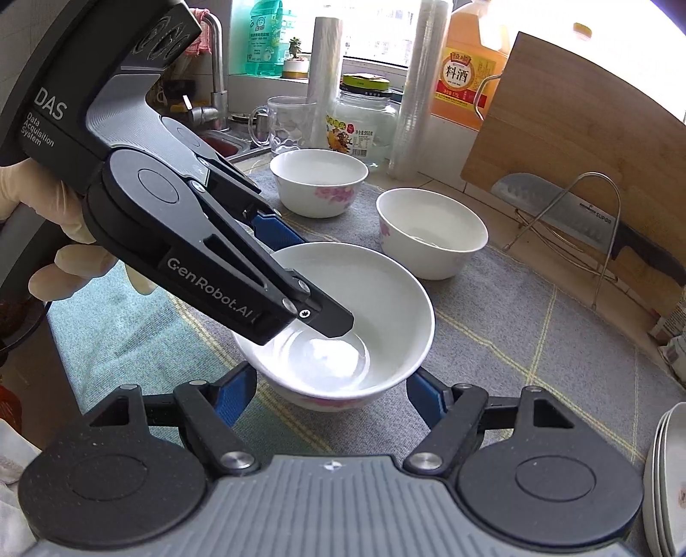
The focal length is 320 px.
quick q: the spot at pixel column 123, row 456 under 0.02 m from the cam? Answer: No.
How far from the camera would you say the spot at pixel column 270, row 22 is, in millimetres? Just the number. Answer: 541
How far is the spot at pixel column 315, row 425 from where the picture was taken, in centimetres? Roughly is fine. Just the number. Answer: 19
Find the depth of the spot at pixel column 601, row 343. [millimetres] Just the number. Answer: 261
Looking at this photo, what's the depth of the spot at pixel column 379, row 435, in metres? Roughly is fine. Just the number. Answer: 0.19
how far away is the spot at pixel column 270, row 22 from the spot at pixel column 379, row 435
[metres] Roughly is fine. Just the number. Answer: 0.83
